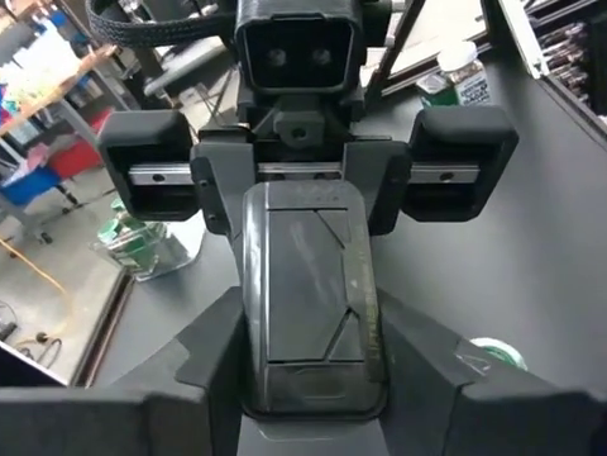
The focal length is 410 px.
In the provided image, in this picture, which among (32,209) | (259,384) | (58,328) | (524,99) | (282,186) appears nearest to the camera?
(259,384)

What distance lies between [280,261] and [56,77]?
3281 mm

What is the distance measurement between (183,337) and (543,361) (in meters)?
0.360

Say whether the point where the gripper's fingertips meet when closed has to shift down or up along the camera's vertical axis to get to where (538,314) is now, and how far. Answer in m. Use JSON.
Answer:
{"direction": "down", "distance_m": 0.056}

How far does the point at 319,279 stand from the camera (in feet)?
0.315

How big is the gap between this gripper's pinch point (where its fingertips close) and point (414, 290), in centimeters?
36.3

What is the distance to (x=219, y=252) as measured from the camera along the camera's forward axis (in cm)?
66.3

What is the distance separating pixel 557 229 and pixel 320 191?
1.317 feet

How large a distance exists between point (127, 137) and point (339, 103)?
9.7 centimetres

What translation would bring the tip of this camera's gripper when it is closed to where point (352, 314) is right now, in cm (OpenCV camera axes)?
(1.0, -0.1, -1.8)

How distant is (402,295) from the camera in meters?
0.452

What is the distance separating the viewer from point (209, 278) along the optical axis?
0.630 meters

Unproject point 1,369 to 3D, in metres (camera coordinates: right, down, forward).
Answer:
(-0.989, 0.463, 1.246)

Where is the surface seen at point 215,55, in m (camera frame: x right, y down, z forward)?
(-0.243, -0.476, 1.113)

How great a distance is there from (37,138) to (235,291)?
4136 millimetres

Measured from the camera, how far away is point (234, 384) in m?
0.078

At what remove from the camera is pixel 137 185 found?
0.202 m

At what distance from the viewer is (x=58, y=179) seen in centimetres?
314.6

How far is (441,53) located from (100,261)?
2.809 m

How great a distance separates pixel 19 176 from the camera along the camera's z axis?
10.263ft

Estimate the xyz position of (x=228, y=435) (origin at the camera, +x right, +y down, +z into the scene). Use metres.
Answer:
(-0.014, 0.038, 0.073)

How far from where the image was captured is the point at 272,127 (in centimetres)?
18.7

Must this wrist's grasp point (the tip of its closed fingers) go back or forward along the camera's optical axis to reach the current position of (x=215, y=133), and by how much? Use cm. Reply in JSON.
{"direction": "forward", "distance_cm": 6.9}

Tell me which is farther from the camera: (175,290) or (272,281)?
(175,290)

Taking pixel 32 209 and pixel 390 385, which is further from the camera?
pixel 32 209

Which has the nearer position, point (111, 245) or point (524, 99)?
point (524, 99)

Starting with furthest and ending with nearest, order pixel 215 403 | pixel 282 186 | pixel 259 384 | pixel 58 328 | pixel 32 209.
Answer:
pixel 32 209 > pixel 58 328 > pixel 282 186 > pixel 259 384 > pixel 215 403
